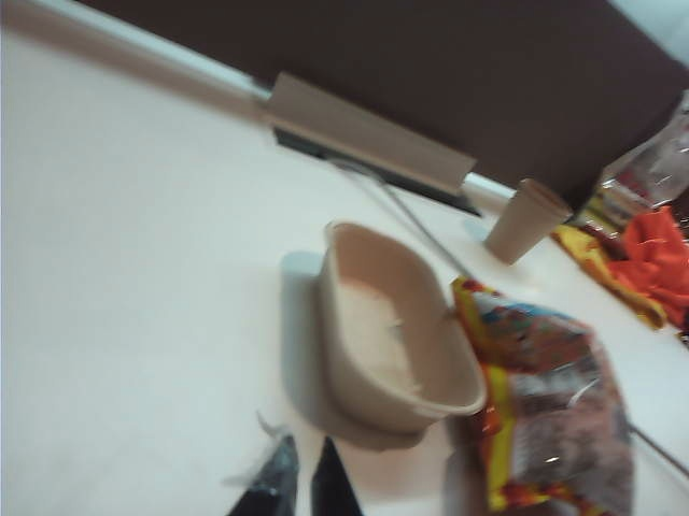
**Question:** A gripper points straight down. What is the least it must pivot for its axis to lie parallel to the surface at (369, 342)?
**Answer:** About 90°.

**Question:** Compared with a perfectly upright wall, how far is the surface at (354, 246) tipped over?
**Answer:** About 20°.

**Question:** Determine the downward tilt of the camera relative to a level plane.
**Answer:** About 29°.

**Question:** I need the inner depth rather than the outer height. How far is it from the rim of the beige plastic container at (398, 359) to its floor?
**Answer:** About 47 mm.

